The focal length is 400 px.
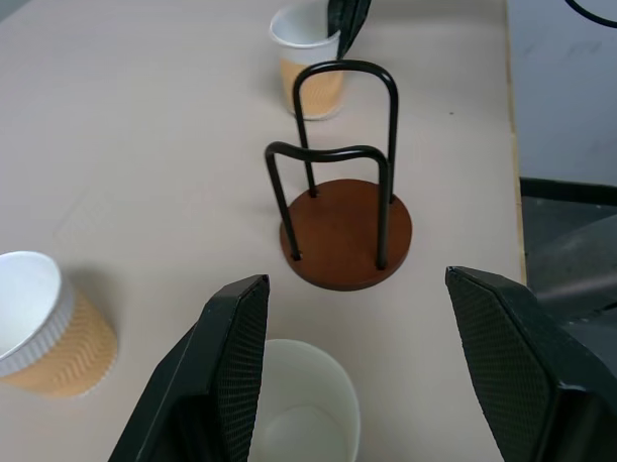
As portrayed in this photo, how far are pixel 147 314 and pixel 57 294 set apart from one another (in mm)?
95

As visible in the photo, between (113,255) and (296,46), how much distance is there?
0.737 ft

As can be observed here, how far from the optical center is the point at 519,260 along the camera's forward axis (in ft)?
0.919

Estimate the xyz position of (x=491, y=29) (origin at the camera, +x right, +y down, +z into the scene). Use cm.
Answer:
(19.9, -22.1, 43.1)

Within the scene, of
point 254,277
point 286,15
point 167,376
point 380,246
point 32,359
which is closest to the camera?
point 167,376

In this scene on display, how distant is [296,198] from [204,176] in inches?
3.69

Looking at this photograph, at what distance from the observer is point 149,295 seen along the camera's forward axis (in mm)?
299

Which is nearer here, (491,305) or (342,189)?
(491,305)

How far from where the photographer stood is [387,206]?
235mm

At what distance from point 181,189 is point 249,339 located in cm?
29.6

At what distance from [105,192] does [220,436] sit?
1.145 ft

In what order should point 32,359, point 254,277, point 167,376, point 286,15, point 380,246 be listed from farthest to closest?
point 286,15 → point 380,246 → point 32,359 → point 254,277 → point 167,376

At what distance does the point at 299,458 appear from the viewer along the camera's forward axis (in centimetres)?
22.3

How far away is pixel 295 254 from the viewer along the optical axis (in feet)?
0.928

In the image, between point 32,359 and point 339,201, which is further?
point 339,201

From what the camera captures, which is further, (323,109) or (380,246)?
(323,109)

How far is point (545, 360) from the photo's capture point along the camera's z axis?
61mm

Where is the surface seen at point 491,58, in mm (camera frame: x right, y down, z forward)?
(187, -178, 405)

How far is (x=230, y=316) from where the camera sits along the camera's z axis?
75mm

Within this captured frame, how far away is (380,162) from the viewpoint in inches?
8.31

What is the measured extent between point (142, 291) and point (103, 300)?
0.100ft

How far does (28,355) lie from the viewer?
190 millimetres

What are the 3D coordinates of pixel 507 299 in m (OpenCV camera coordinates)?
(0.038, 0.013, 0.075)
